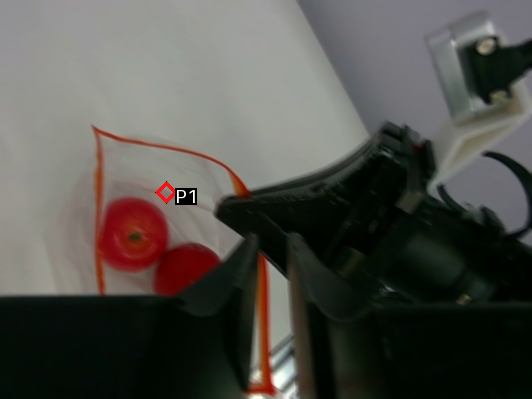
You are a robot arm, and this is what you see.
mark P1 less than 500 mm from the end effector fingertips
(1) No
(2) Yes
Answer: 2
